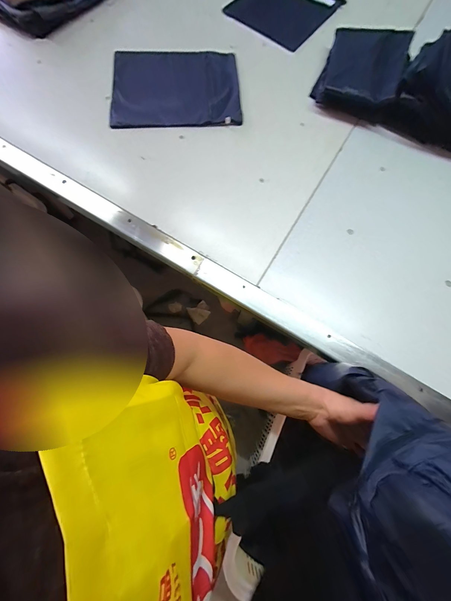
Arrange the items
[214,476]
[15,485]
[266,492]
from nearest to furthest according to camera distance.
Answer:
[15,485] < [214,476] < [266,492]

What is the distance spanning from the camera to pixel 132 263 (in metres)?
1.409

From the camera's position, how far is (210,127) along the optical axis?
0.645 metres

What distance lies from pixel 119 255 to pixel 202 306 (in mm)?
569

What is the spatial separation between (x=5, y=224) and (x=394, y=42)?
1.695 m

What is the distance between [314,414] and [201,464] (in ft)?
0.619

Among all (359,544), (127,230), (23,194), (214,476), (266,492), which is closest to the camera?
(359,544)

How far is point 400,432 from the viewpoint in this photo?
10.66 inches

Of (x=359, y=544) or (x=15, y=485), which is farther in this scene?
(x=359, y=544)

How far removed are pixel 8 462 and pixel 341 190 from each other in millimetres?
709

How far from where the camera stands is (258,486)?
886mm

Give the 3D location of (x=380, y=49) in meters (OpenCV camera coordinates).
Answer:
(0.433, -0.702, 0.681)

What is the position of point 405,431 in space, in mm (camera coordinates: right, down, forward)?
(198, 145, 269)

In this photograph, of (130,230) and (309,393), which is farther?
(130,230)

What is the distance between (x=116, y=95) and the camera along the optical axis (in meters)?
0.666

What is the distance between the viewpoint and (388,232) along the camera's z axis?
581 millimetres

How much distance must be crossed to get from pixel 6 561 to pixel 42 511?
19 mm

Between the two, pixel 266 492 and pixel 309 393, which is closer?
pixel 309 393

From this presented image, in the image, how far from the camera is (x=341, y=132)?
0.662 m

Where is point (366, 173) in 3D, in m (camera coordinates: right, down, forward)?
(0.360, -0.323, 0.622)

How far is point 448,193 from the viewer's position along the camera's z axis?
617 mm

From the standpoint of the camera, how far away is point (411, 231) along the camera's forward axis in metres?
0.585

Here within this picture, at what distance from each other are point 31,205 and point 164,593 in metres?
1.491
